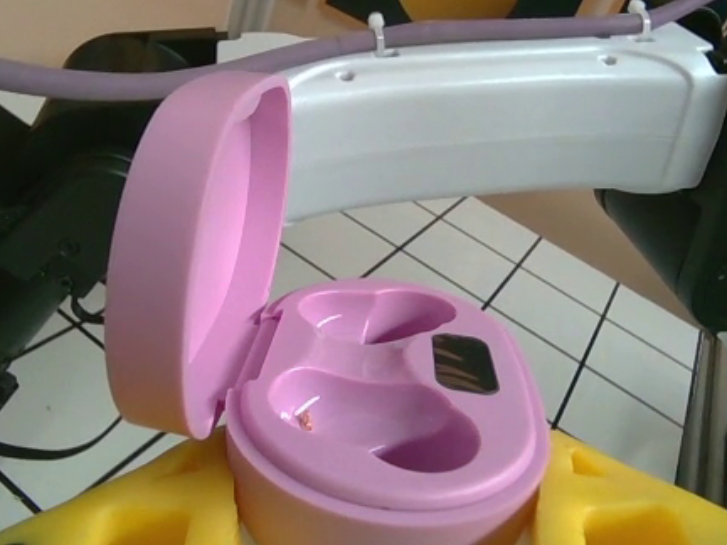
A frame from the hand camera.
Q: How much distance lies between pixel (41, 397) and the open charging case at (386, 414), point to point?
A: 36.8 cm.
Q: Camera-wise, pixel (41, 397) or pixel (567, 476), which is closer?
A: Pixel (567, 476).
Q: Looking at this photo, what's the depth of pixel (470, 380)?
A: 8.7 cm.
